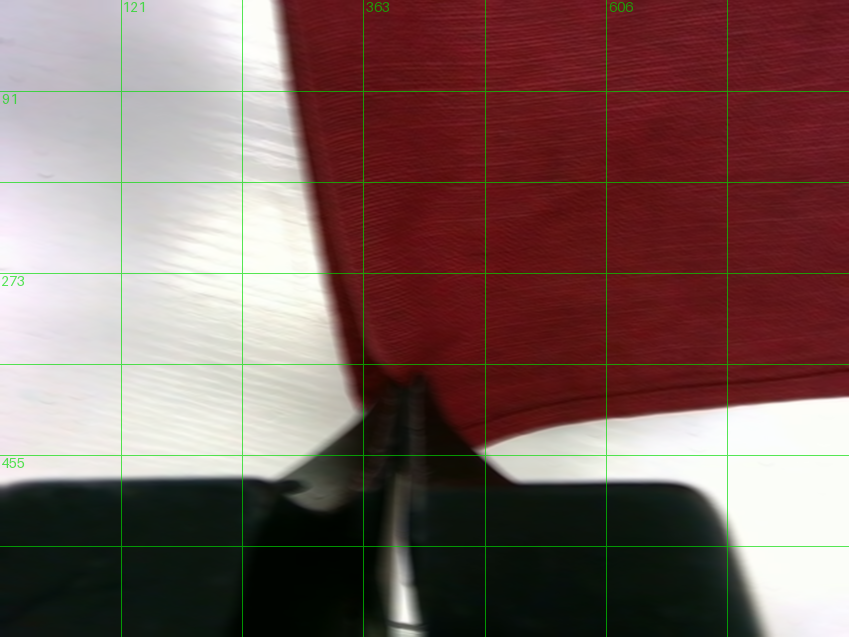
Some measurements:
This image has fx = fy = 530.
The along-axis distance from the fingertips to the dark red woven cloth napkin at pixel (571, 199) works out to 0.046 metres.
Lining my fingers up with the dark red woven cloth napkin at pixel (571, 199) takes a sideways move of 0.048 metres right.
